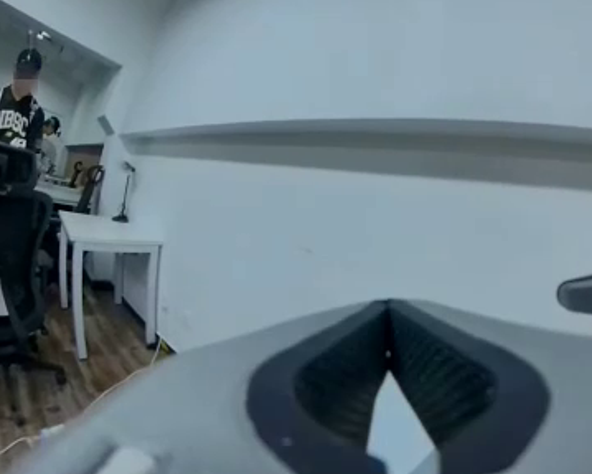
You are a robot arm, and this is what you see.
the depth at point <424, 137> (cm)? 73.8
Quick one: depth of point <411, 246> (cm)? 78.8
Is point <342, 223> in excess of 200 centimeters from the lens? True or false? False
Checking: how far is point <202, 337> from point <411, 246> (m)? 1.279
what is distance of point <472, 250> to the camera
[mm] 668
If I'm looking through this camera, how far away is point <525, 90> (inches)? 16.1
